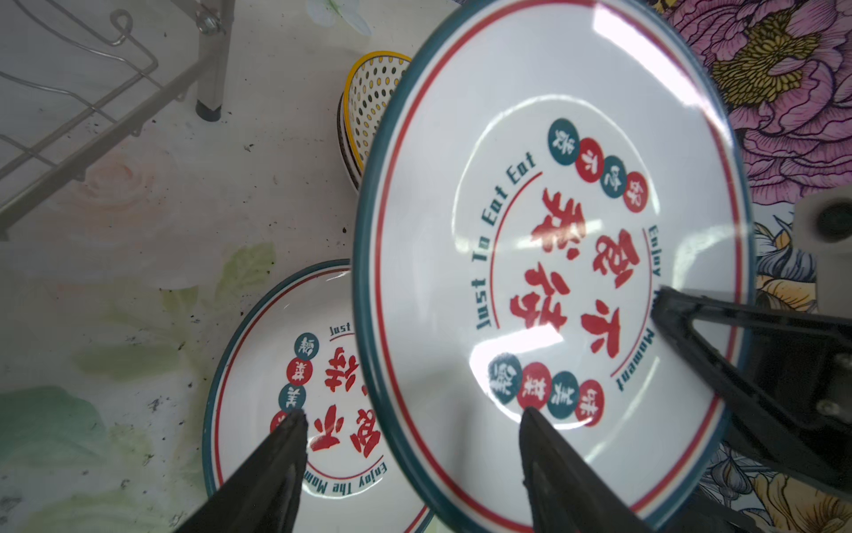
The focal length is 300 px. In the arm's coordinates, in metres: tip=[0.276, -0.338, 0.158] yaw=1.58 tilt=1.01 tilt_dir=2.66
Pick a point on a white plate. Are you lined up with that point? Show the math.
White plate: at (554, 254)
Where the gripper would land, going straight down: (417, 427)
Gap right in the picture: about 0.052 m
Gap up in the picture: about 0.059 m
Picture right, in the arm's axes = (cos(yaw), sin(yaw)) = (cos(1.58), sin(1.58)) = (-0.009, 1.000)
Picture up, in the arm's axes = (-sin(yaw), cos(yaw)) = (-1.000, -0.009)
Move = gap right * picture right + gap up * picture up = 0.052 * (-0.009, 1.000) + 0.059 * (-1.000, -0.009) = (-0.059, 0.051) m
Target = tip + move = (0.276, -0.338) + (-0.059, 0.051) = (0.217, -0.287) m
Distance to move = sqrt((-0.059)^2 + 0.051^2) = 0.078 m
Lined up (within 0.02 m)? 0.078 >= 0.02, so no
